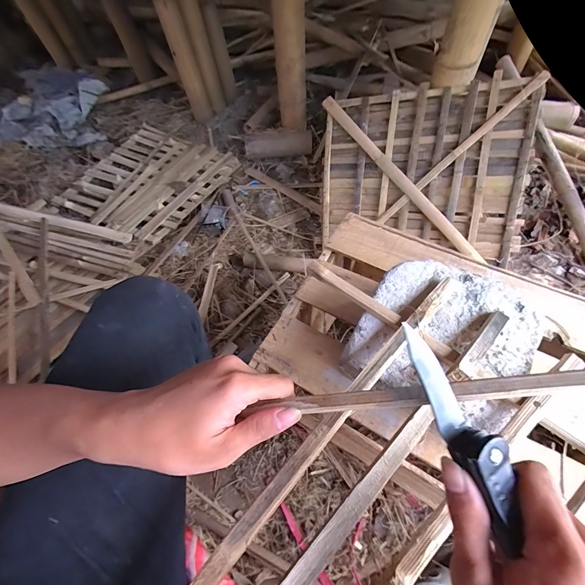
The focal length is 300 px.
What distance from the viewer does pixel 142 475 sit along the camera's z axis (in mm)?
323

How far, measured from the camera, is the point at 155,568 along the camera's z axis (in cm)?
30.7

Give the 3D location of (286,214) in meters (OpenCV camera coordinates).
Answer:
(-0.021, -0.280, 1.089)

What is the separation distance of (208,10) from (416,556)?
5.627 feet

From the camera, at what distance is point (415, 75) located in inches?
42.29

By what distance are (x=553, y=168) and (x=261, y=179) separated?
0.941m

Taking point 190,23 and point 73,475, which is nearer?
point 73,475

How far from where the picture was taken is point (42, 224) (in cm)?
87.7

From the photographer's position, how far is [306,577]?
0.227 m

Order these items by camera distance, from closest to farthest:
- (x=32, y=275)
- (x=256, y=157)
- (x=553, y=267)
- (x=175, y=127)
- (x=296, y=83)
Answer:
(x=32, y=275)
(x=553, y=267)
(x=296, y=83)
(x=256, y=157)
(x=175, y=127)

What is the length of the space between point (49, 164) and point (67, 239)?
599 millimetres

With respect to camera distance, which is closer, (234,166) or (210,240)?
(210,240)

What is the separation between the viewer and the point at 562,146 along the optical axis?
0.978 metres

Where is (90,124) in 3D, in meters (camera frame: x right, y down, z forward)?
(-0.935, -0.778, 1.394)

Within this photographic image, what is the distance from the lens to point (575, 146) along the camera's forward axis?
95.8 centimetres

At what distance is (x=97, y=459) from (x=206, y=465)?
3.05 inches

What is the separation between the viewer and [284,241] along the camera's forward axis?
1.030 m

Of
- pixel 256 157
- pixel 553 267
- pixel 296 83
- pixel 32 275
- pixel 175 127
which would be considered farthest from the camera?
pixel 175 127

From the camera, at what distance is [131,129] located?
1425 mm

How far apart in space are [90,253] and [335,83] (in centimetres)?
124.5

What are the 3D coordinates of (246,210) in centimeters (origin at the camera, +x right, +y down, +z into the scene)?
(-16.7, -29.9, 109.9)

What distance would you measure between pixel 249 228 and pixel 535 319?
84.4cm

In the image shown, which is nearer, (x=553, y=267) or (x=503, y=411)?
(x=503, y=411)
